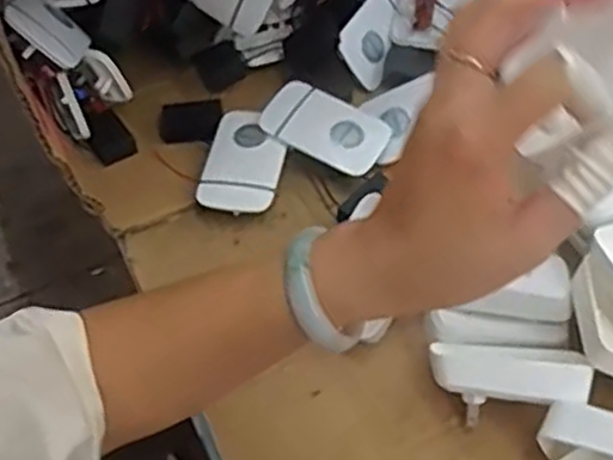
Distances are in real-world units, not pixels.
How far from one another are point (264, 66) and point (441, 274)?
1.329 feet

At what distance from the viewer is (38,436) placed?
0.378 meters

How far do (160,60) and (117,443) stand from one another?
1.206ft

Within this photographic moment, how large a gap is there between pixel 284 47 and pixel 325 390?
31.0cm

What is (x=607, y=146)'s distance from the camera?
0.310m

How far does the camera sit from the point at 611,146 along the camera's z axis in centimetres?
31.0

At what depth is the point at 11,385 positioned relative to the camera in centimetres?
37.6

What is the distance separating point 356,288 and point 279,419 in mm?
188

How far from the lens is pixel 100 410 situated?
41.1cm

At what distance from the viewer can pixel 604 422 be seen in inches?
17.32

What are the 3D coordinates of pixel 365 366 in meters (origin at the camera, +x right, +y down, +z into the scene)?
(0.039, 0.089, 0.527)

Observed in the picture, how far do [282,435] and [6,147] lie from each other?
4.518 ft

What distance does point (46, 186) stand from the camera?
64.69 inches

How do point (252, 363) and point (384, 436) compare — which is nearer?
point (252, 363)

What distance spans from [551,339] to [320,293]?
21.6 centimetres

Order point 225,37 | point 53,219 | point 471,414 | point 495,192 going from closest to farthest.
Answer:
1. point 495,192
2. point 471,414
3. point 225,37
4. point 53,219

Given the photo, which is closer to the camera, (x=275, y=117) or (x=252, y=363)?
(x=252, y=363)

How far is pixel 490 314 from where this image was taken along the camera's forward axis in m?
0.522

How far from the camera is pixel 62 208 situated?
164.6cm

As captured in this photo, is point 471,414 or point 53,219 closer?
point 471,414

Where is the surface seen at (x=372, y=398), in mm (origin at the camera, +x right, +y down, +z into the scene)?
(42, 107, 516)

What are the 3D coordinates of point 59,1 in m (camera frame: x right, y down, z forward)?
(-0.188, -0.174, 0.621)

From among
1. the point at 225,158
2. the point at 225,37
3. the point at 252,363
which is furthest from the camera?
the point at 225,37
